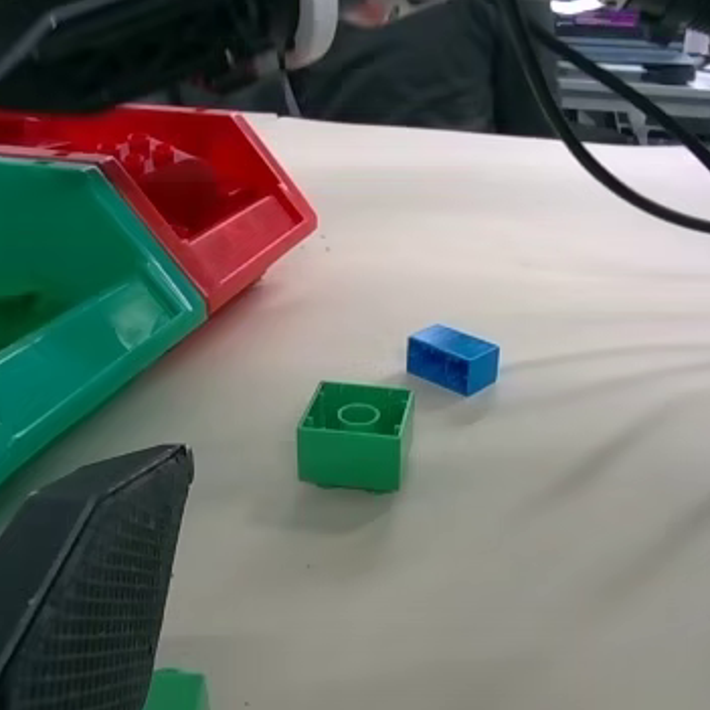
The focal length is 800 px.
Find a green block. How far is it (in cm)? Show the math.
Location: (355, 429)
Edges: (298, 431), (408, 441)
Size in pixels = sqrt((408 - 298)^2 + (441 - 431)^2) = 110 px
Actual size: about 3.4 cm
Depth = focal length * actual size / size in pixels = 800 * 3.4 / 110 = 24.7 cm
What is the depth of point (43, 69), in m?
0.25
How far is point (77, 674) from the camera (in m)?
0.07
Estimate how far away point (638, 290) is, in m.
0.42
